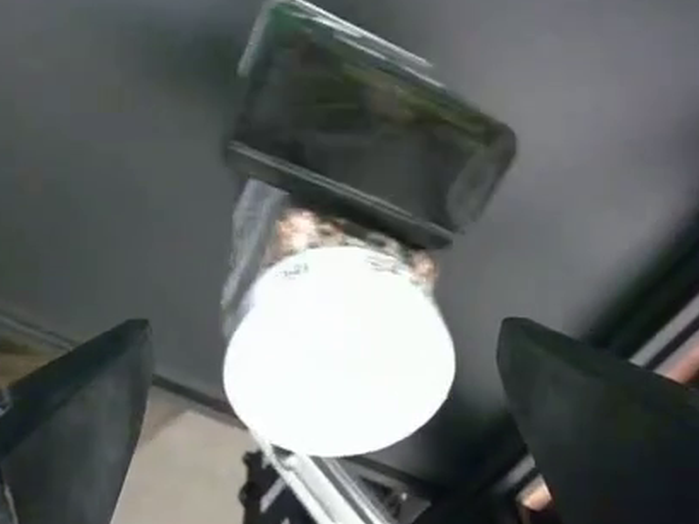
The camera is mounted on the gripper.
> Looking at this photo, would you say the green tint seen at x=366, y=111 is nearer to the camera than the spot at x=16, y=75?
Yes
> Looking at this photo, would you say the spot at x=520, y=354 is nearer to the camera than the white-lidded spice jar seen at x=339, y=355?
Yes
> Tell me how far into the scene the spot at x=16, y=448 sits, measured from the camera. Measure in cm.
5.8cm
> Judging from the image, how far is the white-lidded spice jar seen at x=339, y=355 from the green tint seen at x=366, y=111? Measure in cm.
5.4cm
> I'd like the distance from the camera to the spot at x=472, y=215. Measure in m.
0.131m
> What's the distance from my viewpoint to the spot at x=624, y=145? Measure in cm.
21.6cm
